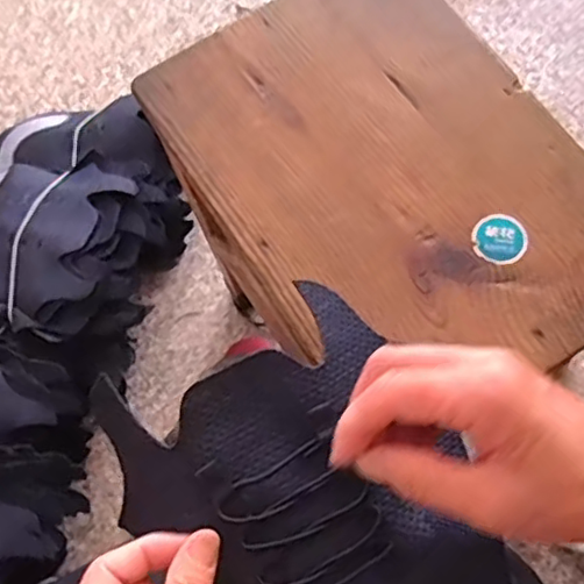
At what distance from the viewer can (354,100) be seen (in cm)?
49.1

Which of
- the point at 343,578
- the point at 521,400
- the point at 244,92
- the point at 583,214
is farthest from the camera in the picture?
the point at 244,92

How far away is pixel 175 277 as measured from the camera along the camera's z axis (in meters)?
0.90

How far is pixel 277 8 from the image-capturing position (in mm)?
521

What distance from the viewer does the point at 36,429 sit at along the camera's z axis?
2.335ft

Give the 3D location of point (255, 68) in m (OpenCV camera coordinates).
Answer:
(-0.026, -0.161, 0.502)

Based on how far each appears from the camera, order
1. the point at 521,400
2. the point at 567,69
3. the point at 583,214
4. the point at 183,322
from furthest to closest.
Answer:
the point at 567,69, the point at 183,322, the point at 583,214, the point at 521,400

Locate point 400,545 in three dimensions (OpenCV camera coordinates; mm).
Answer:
(54, 124, 331)

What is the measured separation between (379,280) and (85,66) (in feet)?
2.51

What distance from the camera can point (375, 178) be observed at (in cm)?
46.8

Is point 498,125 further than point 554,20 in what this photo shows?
No

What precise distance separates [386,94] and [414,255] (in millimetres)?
123

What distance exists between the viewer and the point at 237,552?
0.33 meters

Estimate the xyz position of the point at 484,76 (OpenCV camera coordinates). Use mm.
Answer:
(135, -150, 486)

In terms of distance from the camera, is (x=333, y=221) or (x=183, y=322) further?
(x=183, y=322)

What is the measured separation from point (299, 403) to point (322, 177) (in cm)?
18.4

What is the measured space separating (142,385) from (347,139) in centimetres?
49.2

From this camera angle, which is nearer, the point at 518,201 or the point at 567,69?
the point at 518,201

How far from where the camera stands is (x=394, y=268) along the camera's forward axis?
0.44 m

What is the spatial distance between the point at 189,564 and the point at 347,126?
1.010ft

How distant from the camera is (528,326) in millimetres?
425

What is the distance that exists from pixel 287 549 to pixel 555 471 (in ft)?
0.47

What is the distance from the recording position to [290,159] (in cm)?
47.5
